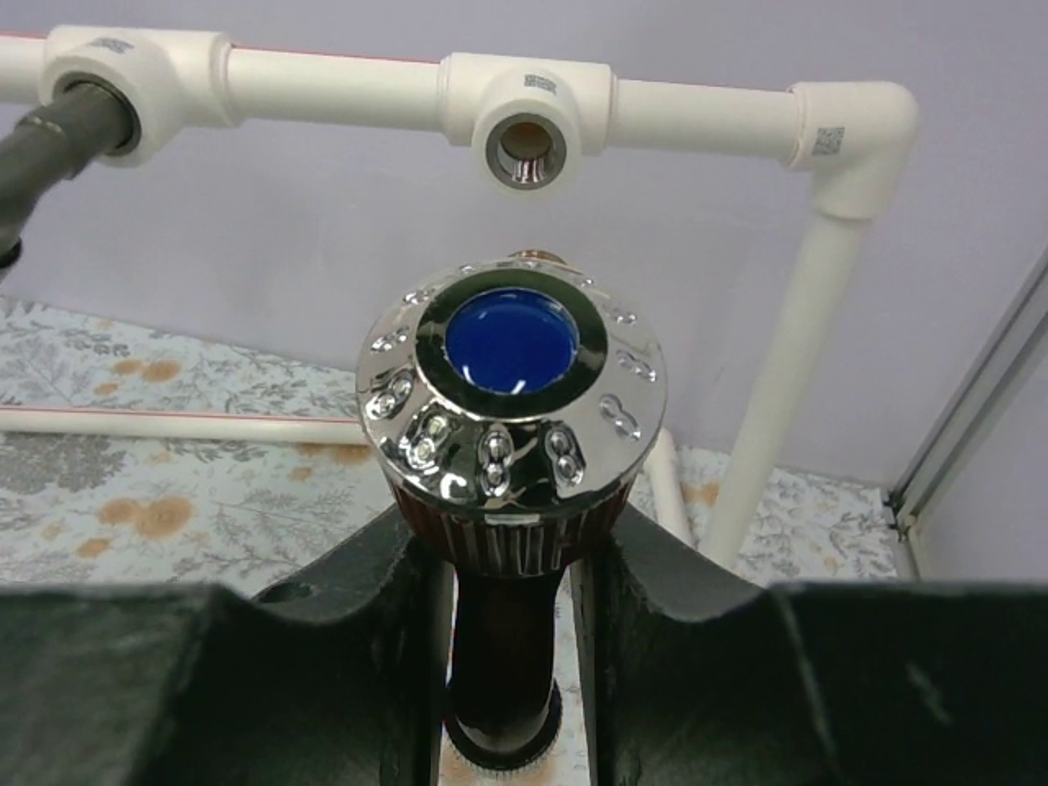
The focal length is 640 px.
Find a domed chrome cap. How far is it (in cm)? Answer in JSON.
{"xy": [511, 380], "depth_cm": 8.1}
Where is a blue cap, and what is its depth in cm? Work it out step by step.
Location: (511, 343)
Endpoints: (446, 341), (577, 341)
Span in pixels = 577 - 446 = 131 px
Real span: about 1.7 cm
Depth = focal length * real span / span in pixels = 640 * 1.7 / 131 = 8.3 cm
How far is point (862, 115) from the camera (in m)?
0.240
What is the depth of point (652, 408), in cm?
8.1
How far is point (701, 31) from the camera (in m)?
0.450
